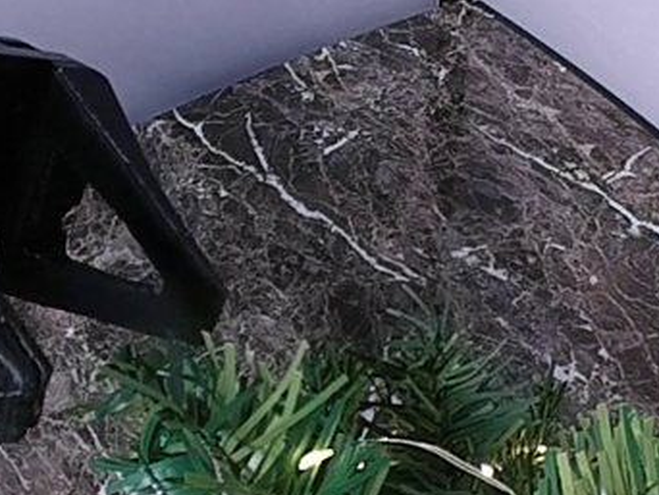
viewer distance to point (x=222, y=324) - 43.9 centimetres
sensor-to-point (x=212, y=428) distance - 11.4 centimetres
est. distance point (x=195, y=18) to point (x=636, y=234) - 43.7 centimetres
